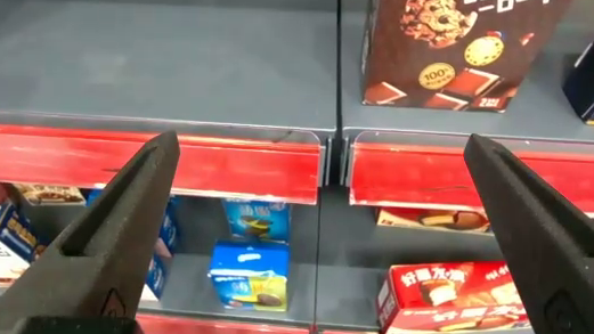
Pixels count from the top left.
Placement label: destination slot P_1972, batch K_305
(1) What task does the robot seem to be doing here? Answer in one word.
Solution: Restocking
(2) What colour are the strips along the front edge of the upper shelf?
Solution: The strips are red.
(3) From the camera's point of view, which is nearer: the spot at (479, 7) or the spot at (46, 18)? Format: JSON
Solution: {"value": "spot at (479, 7)"}
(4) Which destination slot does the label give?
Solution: The destination slot is P_1972.
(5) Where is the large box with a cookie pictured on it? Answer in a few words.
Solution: On the upper right shelf
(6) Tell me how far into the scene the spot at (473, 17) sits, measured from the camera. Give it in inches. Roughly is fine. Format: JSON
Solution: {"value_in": 7}
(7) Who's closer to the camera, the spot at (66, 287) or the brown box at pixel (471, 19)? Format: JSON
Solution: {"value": "spot at (66, 287)"}
